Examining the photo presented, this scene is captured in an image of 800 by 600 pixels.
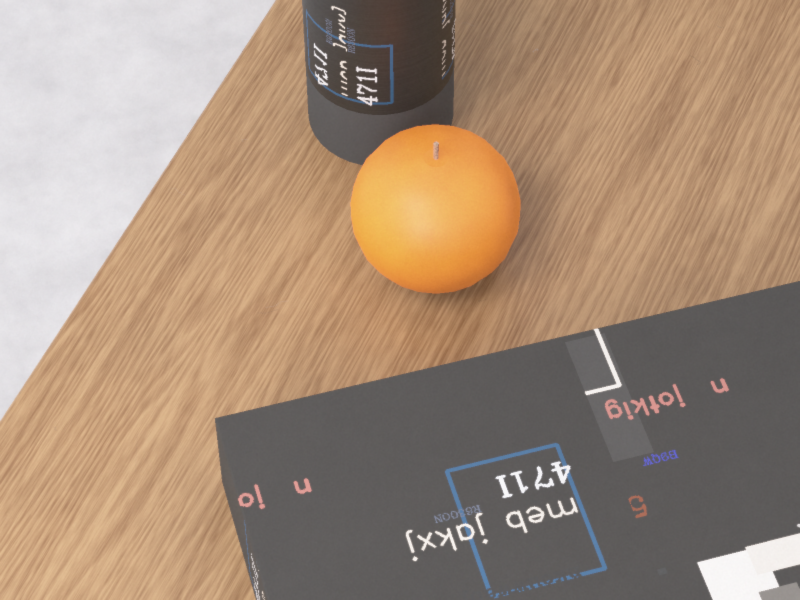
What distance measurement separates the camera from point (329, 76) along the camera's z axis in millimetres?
1220

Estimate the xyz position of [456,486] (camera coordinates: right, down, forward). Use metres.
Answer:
(0.025, 0.082, 1.077)

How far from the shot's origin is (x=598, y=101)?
128.7cm

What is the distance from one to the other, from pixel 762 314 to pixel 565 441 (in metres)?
0.117

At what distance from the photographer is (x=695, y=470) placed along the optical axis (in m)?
1.082

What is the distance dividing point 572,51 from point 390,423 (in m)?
0.298

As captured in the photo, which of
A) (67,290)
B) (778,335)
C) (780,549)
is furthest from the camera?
(67,290)

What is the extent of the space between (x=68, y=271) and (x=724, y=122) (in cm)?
123.5

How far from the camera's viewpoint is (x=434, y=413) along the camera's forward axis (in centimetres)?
110.1

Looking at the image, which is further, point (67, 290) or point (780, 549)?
point (67, 290)

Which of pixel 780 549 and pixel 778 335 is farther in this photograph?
pixel 778 335

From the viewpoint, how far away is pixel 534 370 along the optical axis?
1.115 m

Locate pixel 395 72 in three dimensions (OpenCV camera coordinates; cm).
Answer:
(-0.2, -11.2, 120.5)

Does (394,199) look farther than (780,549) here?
Yes

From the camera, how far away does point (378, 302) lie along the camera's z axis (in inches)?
47.53

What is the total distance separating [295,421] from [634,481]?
0.503 feet

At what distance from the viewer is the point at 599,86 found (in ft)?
4.244

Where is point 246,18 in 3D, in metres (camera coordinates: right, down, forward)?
(-0.163, -0.300, 2.615)

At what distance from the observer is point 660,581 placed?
104.8 centimetres

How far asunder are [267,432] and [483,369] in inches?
4.05

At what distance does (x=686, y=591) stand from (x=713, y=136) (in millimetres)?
311

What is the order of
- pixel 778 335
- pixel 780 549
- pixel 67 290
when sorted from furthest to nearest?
1. pixel 67 290
2. pixel 778 335
3. pixel 780 549

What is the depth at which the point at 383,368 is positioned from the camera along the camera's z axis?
118.3cm
